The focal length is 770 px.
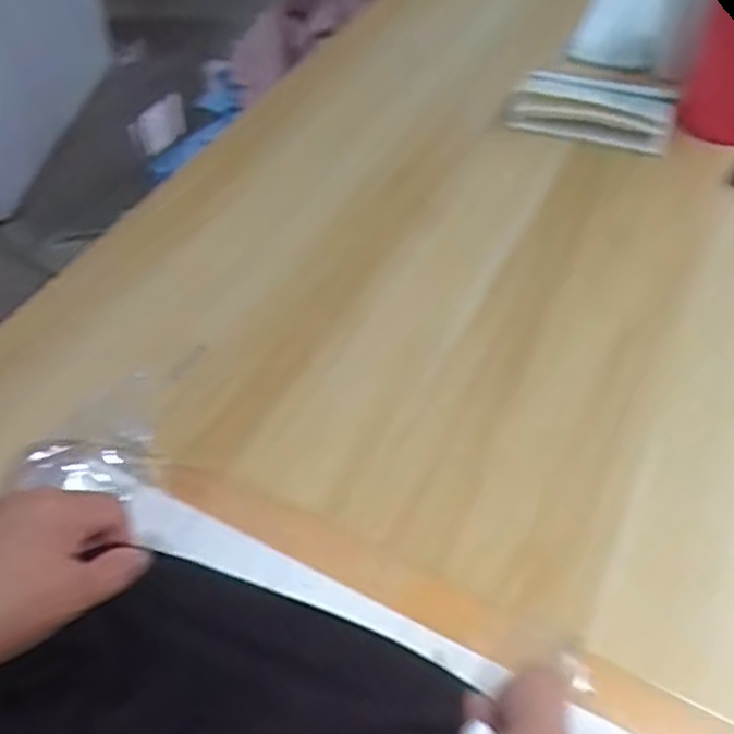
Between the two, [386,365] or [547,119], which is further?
[547,119]

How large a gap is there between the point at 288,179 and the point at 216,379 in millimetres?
211

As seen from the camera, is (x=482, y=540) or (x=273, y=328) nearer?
(x=482, y=540)

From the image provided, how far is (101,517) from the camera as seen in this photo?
0.385 metres

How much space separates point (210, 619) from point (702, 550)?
0.264 m

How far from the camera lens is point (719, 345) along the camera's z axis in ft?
1.708

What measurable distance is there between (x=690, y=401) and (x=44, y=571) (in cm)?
38.5

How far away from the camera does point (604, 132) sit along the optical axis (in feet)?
2.244

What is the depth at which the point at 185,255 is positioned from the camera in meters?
0.590

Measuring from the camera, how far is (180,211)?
0.622 metres

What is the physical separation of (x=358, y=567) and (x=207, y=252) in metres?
0.283

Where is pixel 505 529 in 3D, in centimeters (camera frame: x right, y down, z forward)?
(7.9, 9.2, 43.5)

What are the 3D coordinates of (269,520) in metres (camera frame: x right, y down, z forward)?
(-0.056, 0.087, 0.437)

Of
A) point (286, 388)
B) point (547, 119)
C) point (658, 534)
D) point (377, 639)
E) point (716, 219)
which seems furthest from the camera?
point (547, 119)

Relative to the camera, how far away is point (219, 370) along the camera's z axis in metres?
0.513

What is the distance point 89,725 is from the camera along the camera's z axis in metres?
0.331

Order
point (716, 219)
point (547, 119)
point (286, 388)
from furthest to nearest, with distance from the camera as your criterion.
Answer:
point (547, 119) > point (716, 219) > point (286, 388)

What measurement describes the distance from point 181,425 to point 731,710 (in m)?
0.337

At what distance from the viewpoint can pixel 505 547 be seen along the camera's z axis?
427 millimetres

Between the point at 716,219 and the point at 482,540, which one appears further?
the point at 716,219

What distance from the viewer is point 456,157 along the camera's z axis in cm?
67.6

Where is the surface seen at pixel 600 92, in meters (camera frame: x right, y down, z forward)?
(0.215, -0.253, 0.705)

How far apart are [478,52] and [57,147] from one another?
5.568ft
